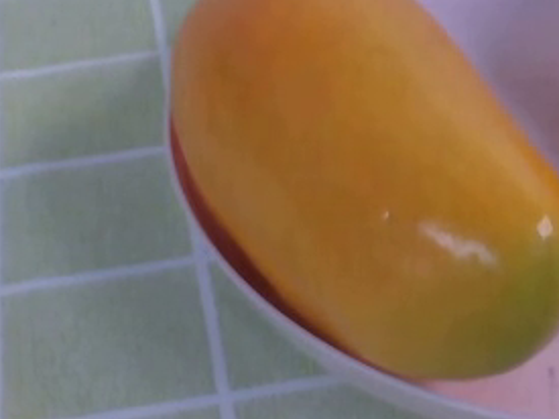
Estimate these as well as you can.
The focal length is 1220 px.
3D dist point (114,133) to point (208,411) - 9.1 cm
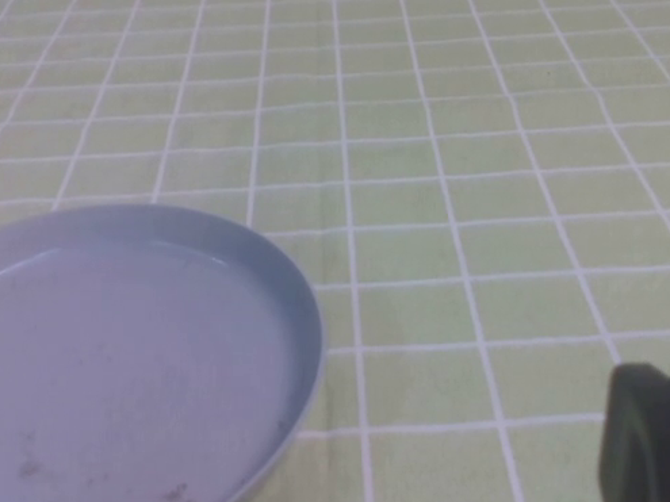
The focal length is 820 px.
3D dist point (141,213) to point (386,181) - 12.5 cm
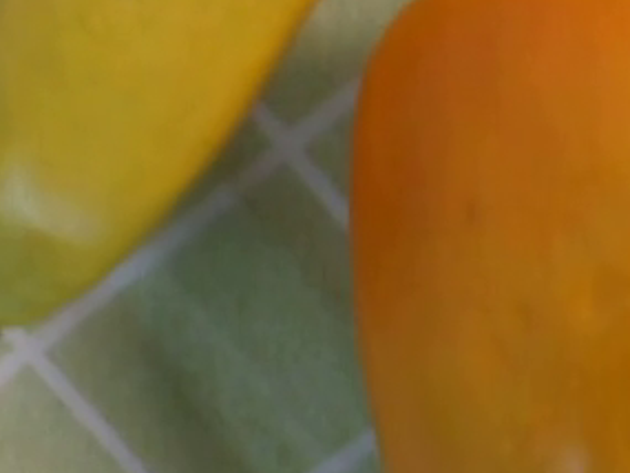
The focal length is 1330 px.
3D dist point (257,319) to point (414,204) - 4.9 cm
